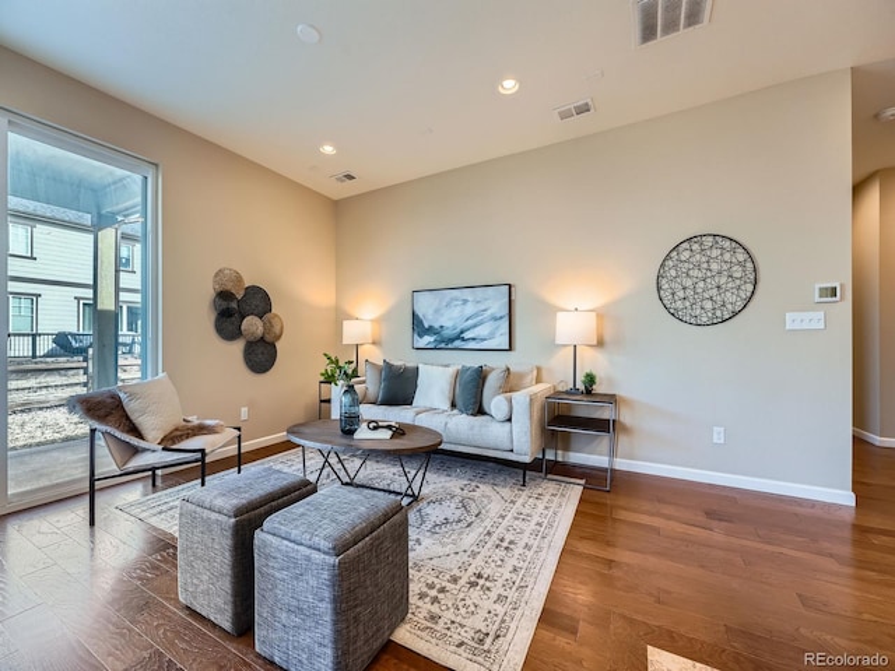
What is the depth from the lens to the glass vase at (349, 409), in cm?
265.8
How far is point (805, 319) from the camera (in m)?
2.703
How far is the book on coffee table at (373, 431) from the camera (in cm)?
255.4
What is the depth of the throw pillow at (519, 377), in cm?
359.5
